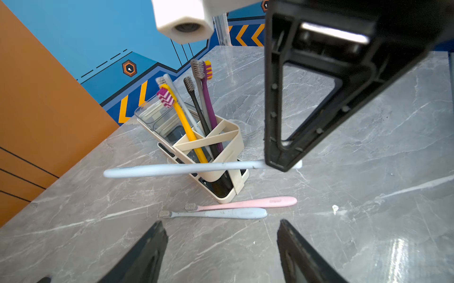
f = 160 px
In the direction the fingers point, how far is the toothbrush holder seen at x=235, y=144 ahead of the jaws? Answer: Around 12.7 cm
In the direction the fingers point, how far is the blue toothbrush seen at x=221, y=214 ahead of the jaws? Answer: Around 11.8 cm
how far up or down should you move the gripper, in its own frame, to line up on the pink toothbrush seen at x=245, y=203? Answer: 12.1 cm down
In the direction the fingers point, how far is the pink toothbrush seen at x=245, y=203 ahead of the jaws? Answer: Around 12.7 cm
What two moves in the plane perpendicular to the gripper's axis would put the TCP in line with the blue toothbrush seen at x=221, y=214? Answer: 0.1 cm left / 13.3 cm down
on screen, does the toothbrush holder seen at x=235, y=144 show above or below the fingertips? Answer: Above
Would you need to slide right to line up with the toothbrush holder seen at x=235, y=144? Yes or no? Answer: Yes
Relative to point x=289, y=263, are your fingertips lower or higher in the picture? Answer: Higher
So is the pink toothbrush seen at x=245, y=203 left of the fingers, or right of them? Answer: Right
